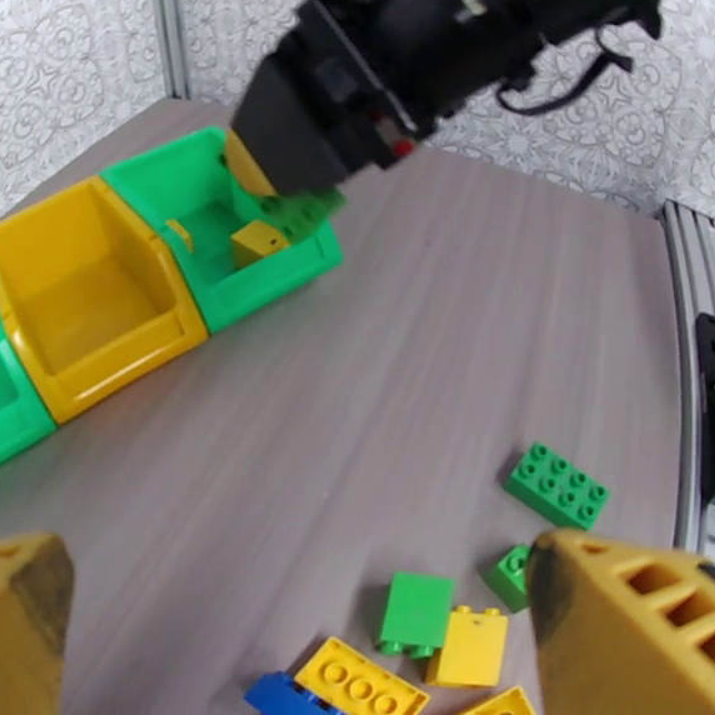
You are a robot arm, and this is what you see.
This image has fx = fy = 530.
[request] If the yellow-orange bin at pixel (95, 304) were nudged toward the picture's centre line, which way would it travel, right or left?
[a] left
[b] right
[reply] [b] right
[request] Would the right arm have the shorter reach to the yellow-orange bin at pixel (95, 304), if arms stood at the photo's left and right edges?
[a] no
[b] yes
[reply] [a] no
